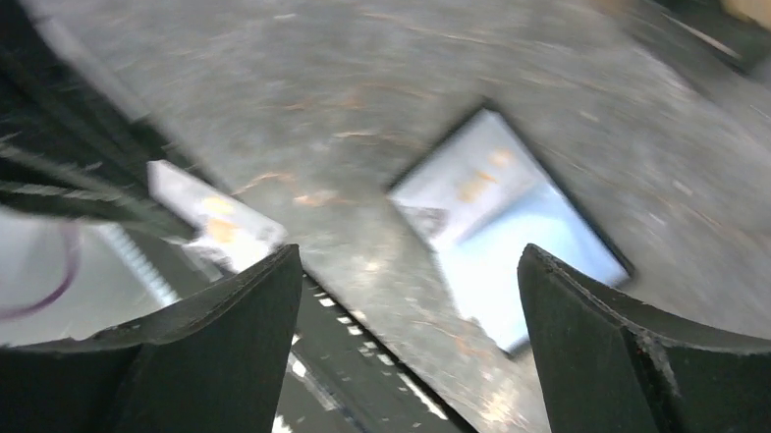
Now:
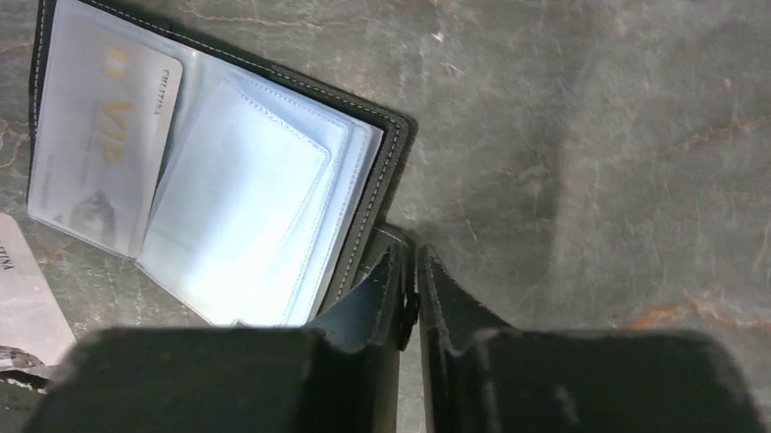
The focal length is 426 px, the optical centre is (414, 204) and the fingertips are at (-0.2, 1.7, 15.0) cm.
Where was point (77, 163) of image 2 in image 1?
[443, 189]
